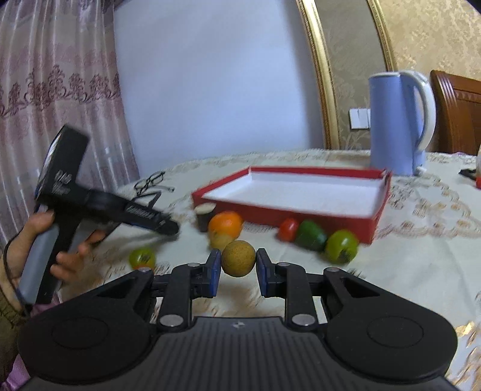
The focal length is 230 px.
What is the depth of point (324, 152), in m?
0.700
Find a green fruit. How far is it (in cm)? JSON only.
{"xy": [311, 236], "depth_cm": 23.2}
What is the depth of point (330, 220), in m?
0.237
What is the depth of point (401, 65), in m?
0.711
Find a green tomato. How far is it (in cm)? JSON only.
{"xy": [343, 243], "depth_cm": 19.7}
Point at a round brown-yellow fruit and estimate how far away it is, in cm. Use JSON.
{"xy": [237, 254], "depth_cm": 12.7}
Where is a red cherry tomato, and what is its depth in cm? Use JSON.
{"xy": [288, 230], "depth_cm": 26.1}
